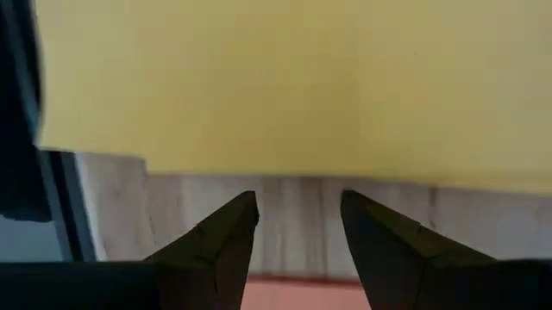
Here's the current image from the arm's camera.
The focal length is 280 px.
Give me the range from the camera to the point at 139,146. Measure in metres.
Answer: 0.118
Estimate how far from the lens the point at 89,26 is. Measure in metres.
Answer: 0.109
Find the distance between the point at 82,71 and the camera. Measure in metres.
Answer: 0.114
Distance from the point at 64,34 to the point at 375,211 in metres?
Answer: 0.134
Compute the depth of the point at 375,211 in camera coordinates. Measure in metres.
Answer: 0.084
